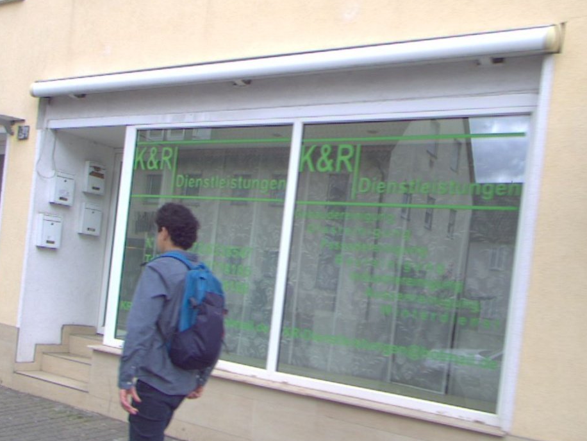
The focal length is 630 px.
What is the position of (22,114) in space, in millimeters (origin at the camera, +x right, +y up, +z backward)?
(-2791, 1029, -6792)

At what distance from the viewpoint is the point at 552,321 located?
147 inches

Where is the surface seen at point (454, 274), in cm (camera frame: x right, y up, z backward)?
(128, -41, -499)

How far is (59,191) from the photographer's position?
6653 millimetres

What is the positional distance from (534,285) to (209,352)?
6.75ft

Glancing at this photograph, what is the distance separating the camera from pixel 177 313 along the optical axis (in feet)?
10.1

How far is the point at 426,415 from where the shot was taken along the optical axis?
162 inches

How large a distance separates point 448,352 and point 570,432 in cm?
146

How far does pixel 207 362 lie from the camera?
3033 mm

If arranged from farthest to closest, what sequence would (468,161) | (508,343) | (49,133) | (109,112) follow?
(49,133)
(109,112)
(468,161)
(508,343)

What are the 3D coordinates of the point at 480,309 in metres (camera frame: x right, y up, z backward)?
(1.23, -0.56, -4.09)

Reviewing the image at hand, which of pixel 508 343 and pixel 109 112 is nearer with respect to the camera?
pixel 508 343

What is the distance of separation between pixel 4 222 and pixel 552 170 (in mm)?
5436

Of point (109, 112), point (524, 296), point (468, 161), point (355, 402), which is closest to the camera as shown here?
point (524, 296)

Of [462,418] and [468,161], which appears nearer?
[462,418]

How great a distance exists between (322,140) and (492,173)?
1.34 m

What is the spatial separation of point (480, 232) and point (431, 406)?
4.82 feet

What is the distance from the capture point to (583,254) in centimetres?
372

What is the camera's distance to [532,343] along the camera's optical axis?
375 centimetres

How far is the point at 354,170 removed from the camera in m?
5.16

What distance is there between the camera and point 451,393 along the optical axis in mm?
4862

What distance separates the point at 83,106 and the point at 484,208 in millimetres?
4155

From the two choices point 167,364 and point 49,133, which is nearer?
point 167,364
